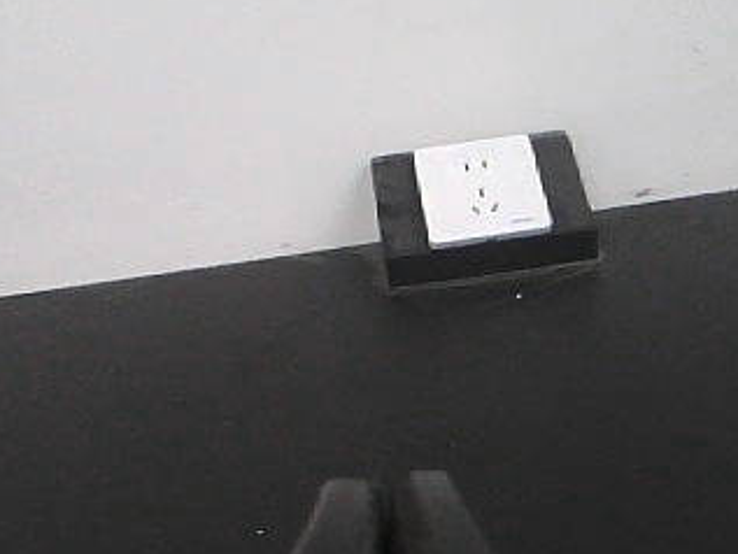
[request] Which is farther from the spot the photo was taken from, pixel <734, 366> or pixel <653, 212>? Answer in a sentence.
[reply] It's pixel <653, 212>.
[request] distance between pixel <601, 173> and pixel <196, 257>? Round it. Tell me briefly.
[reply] About 31 cm apart.
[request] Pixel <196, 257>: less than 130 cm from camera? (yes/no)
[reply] Yes.
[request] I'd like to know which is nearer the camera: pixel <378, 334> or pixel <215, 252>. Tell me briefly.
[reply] pixel <378, 334>
